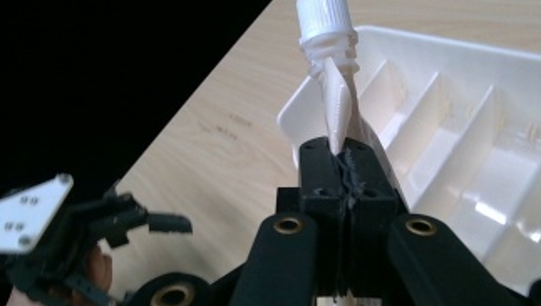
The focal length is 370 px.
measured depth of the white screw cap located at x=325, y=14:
97 mm
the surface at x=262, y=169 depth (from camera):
433 mm
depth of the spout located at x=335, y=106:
97 mm
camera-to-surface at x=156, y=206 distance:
502 mm
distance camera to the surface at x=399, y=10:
445 mm
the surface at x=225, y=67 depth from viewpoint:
589 mm
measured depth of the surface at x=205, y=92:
581 mm
